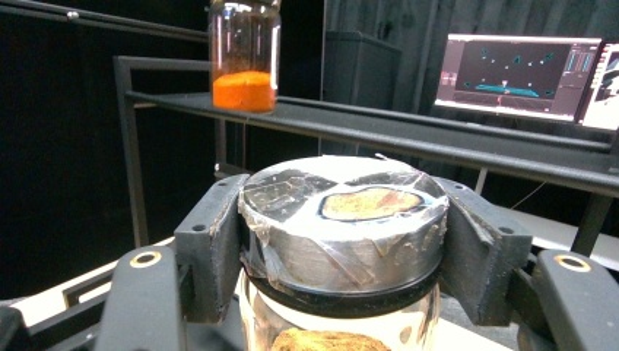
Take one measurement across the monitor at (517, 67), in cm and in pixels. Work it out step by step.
Physical size: about 34.4 cm
Edges: (514, 114), (520, 37)
Size in pixels = sqrt((520 - 514)^2 + (114 - 37)^2) = 77 px
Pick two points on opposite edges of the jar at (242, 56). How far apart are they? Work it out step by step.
Physical size: about 5.1 cm
Edges: (210, 56), (278, 56)
Size in pixels = 278 - 210 = 68 px
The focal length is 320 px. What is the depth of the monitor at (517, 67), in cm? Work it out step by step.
Depth = focal length * physical size / size in pixels = 320 * 34.4 / 77 = 143.0 cm
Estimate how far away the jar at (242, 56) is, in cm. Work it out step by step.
Depth = focal length * physical size / size in pixels = 320 * 5.1 / 68 = 24.0 cm
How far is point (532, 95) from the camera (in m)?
1.432
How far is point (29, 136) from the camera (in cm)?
85.5
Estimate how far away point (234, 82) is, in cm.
23.4
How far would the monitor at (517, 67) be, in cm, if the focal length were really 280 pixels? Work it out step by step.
Depth = focal length * physical size / size in pixels = 280 * 34.4 / 77 = 125.1 cm
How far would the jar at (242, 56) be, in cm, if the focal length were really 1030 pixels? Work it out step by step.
Depth = focal length * physical size / size in pixels = 1030 * 5.1 / 68 = 77.2 cm
